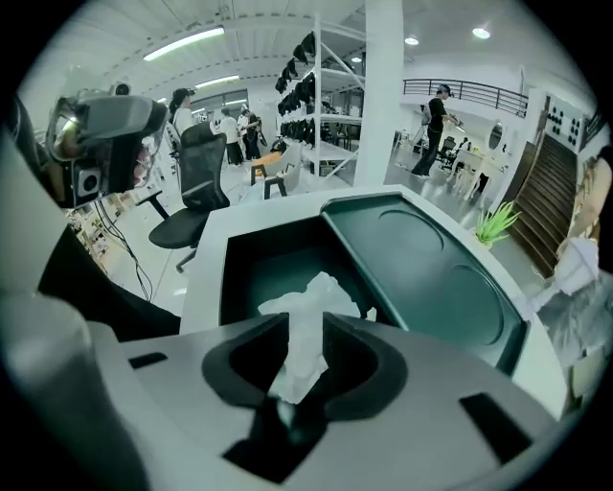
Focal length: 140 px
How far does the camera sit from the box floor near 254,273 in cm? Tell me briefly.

19.5 cm, roughly.

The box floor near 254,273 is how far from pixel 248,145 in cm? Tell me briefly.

Around 443.9 cm.

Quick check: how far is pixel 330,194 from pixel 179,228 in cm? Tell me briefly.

101.9 cm

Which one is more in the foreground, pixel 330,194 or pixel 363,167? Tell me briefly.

Pixel 330,194 is nearer.

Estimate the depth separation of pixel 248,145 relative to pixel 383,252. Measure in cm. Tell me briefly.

Roughly 322.3 cm farther from the camera.

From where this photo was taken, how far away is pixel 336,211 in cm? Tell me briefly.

It's 16.9 cm away.

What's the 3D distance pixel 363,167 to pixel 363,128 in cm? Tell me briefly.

Best guess: 38.5 cm.

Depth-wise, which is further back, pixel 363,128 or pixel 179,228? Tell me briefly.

Pixel 363,128 is farther.

